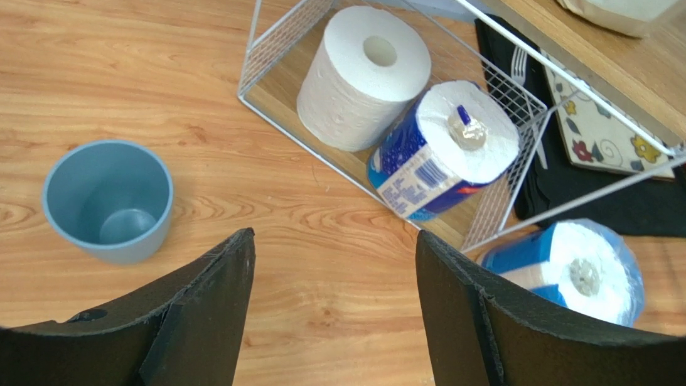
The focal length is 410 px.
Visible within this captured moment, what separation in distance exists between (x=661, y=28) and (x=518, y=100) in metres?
0.290

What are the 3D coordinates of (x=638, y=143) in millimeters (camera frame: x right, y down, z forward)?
(458, -77, 631)

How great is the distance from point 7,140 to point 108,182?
0.121 meters

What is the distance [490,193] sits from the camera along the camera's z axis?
492mm

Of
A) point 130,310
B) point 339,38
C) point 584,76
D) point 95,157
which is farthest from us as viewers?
point 339,38

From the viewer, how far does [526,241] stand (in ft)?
1.304

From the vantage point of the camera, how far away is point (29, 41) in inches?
15.38

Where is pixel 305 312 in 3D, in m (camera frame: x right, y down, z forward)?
(-0.036, 0.112, 0.384)

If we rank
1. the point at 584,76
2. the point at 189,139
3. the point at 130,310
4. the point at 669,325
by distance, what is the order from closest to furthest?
1. the point at 130,310
2. the point at 584,76
3. the point at 189,139
4. the point at 669,325

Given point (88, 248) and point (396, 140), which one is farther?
point (396, 140)

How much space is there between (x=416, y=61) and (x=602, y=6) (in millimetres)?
175

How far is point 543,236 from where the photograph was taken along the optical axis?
37.7 cm

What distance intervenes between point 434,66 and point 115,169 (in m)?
0.429

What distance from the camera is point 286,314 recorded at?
1.239 ft

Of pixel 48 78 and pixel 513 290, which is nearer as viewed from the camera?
pixel 513 290

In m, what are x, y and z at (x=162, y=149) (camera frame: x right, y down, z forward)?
(-0.178, -0.043, 0.396)

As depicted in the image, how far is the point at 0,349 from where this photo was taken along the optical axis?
39 millimetres

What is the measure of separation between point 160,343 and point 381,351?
1.173ft

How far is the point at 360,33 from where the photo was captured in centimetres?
38.4

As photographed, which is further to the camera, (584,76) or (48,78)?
(48,78)

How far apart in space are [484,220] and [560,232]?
0.093 m

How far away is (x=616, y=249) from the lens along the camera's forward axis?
0.389 m

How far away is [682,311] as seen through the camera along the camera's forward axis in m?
0.549
